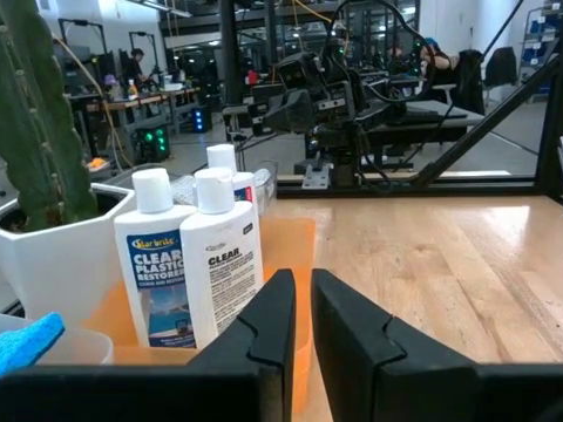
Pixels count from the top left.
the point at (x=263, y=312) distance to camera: 8cm
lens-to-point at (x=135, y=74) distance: 441cm
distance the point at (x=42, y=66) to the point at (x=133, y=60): 466cm
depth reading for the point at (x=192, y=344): 31cm
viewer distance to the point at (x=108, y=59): 414cm
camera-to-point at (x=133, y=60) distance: 438cm
